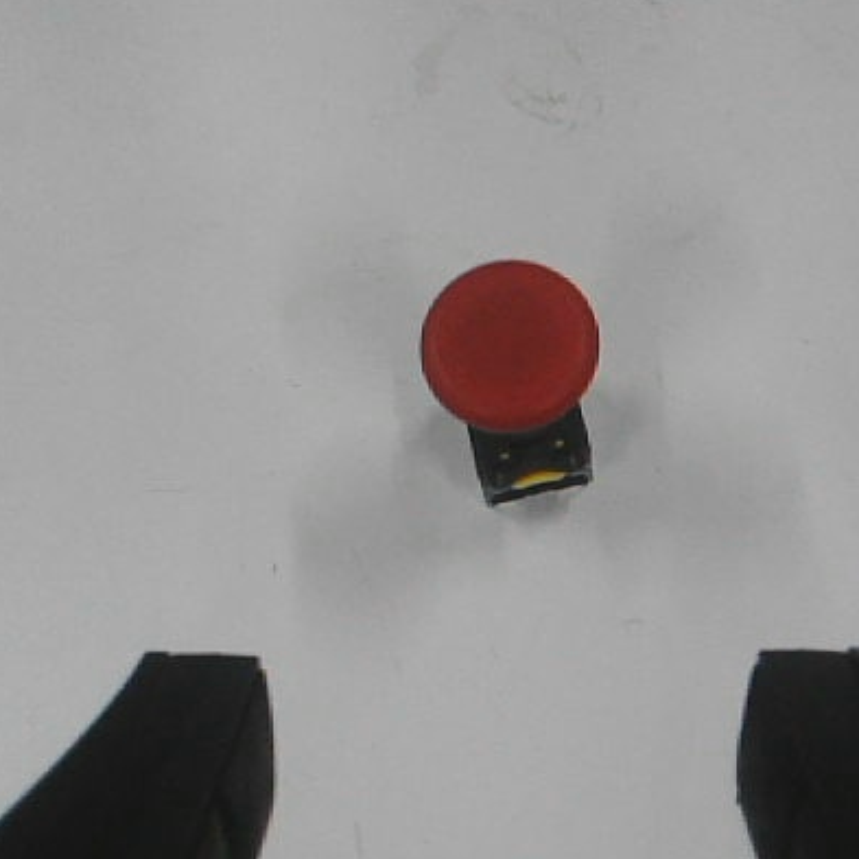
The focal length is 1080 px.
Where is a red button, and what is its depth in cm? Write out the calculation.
Position in the image: (508, 346)
Edge pixels: (422, 346), (597, 346)
Size in the image = 597 - 422 = 175 px
True size: about 3.7 cm
Distance = focal length * true size / size in the image = 1080 * 3.7 / 175 = 22.8 cm
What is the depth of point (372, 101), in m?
0.334
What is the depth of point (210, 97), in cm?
33.6
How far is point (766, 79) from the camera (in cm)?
33.0
